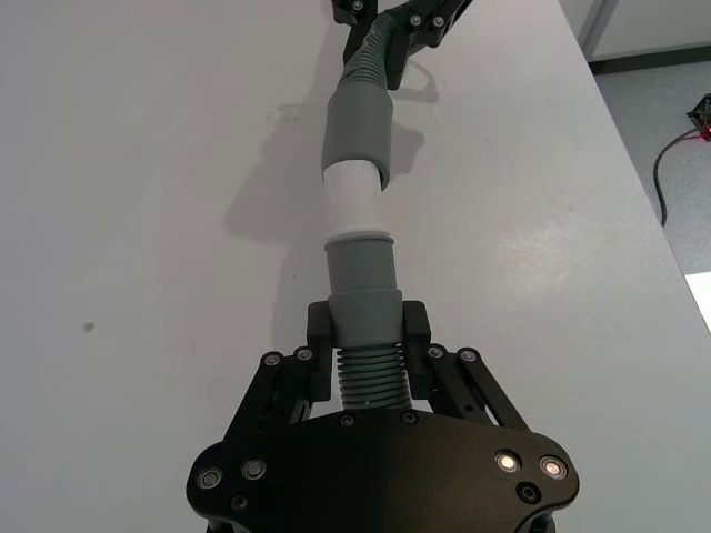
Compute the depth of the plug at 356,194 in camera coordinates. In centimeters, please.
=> About 15.3 centimeters.
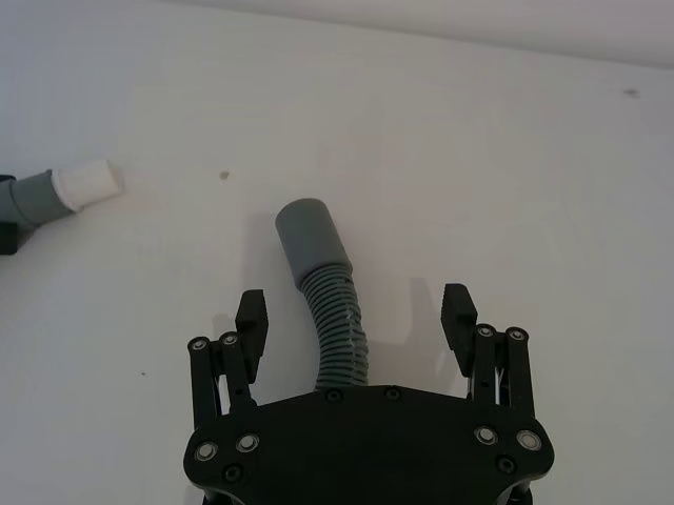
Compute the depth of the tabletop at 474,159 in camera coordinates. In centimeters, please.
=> About 25.1 centimeters.
